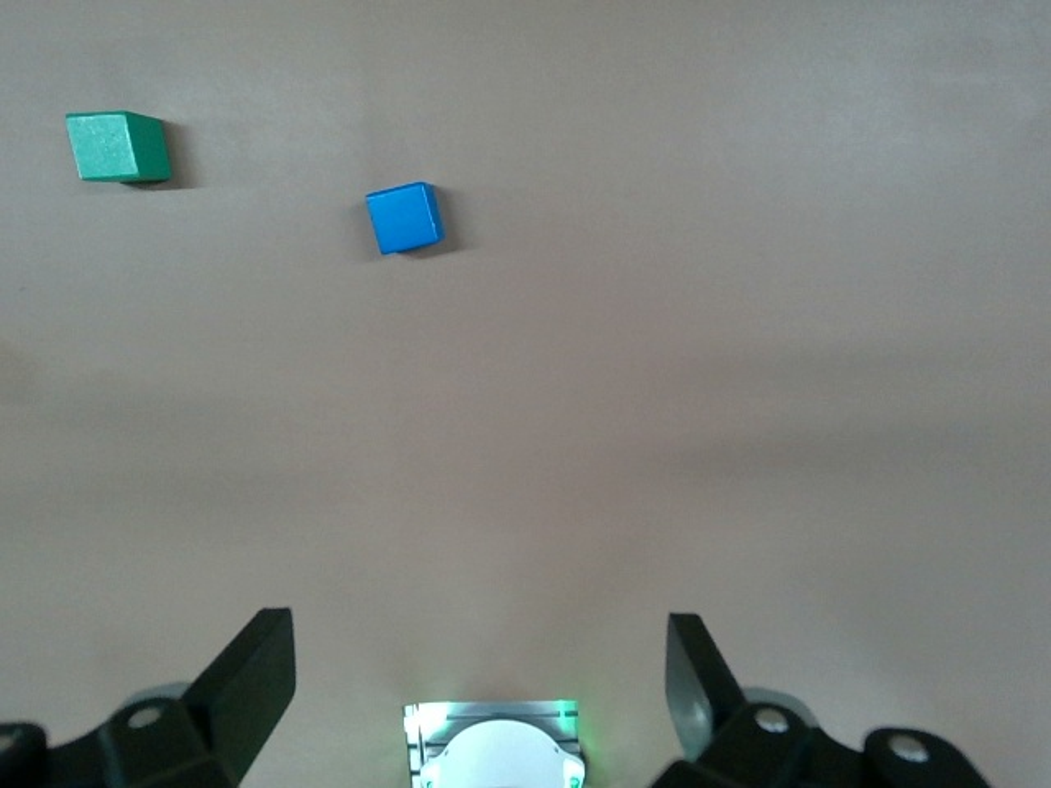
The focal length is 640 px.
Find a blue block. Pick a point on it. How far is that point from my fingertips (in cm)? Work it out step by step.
Where the fingertips would meet: pixel (487, 628), depth ≈ 16.4 cm
Blue block: pixel (406, 220), depth ≈ 52.2 cm
Ahead = object depth − fingertip depth = 52.2 − 16.4 = 35.8 cm
Right of the fingertips ≈ -9.1 cm
Down from the fingertips ≈ -20.5 cm
Total distance = √(ahead² + right² + down²) = √(35.8² + (-9.1)² + (-20.5)²) = 42.2 cm
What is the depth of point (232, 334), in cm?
59.4
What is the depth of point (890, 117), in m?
0.540
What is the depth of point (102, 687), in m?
0.707
